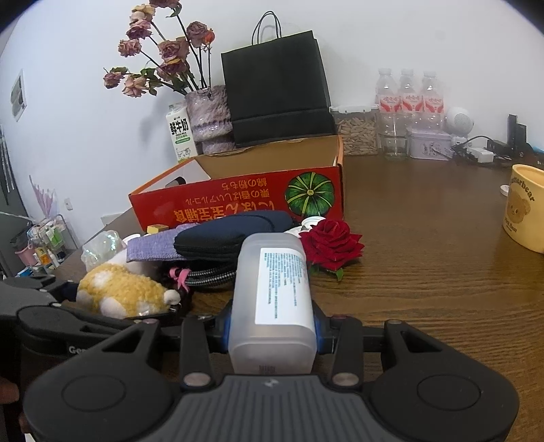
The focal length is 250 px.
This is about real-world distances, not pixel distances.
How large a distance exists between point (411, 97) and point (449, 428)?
690mm

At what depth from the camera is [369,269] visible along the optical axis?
221 millimetres

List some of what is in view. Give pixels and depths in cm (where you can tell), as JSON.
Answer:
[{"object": "yellow bear mug", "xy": [525, 211]}, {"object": "translucent plastic bottle", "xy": [272, 289], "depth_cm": 11.1}, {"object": "black paper bag", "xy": [279, 88], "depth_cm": 53.4}]

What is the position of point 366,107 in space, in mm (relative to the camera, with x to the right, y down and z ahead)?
(216, -319, 492)

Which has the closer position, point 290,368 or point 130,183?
point 290,368

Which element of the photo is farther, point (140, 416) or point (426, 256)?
point (426, 256)

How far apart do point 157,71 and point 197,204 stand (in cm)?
58.2

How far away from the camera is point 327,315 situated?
7.38 inches

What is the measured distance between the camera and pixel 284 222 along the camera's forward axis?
0.882ft

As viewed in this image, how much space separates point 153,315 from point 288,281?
0.12 metres

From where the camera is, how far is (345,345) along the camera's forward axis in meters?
0.07

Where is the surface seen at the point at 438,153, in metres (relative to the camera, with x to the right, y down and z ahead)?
(0.388, -0.215, 0.468)

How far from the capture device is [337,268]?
21.4cm

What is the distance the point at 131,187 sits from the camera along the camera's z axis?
39.77 inches

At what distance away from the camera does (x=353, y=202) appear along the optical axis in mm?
349

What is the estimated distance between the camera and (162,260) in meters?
0.22

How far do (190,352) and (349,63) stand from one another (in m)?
0.74

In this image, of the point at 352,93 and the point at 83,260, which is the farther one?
the point at 352,93
